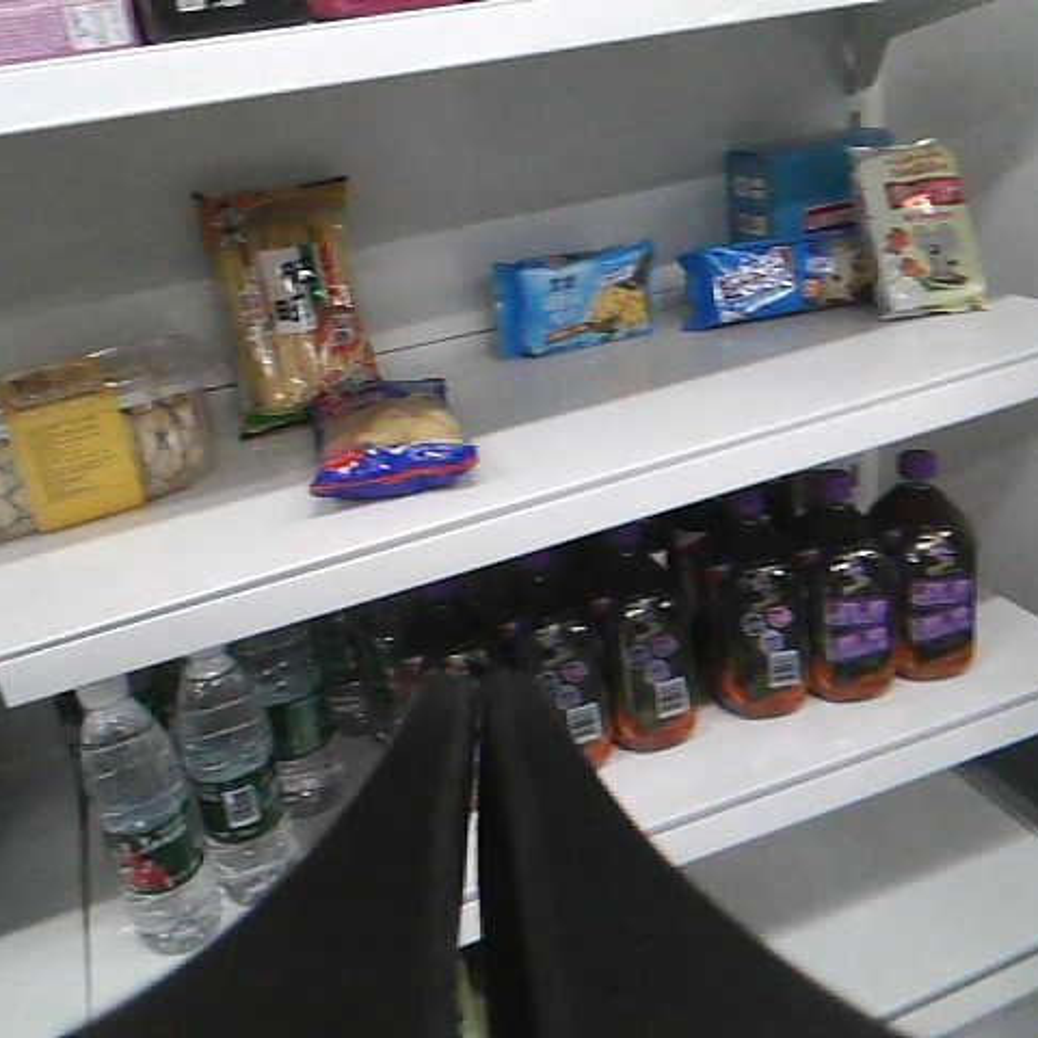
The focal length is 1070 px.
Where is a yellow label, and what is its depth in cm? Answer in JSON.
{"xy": [70, 433], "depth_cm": 73.5}
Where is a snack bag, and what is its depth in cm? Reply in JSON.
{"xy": [275, 243], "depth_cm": 89.6}
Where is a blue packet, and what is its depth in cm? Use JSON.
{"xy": [578, 301], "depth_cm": 98.5}
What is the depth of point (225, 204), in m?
0.892
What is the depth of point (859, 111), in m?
1.142
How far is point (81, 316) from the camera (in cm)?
91.3
